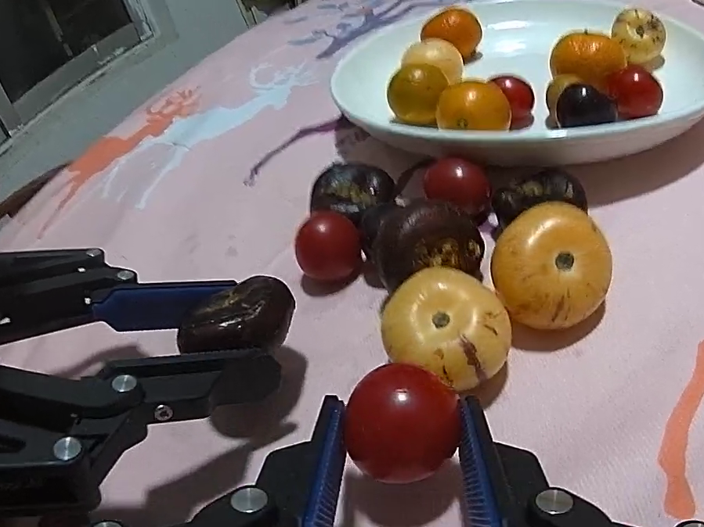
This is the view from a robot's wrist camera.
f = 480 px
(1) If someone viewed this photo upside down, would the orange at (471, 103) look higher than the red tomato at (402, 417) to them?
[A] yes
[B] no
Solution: B
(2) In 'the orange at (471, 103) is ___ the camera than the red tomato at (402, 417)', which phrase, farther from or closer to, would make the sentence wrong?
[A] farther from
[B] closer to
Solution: B
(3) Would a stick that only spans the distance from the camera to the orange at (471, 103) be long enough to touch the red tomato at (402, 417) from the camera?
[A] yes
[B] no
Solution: A
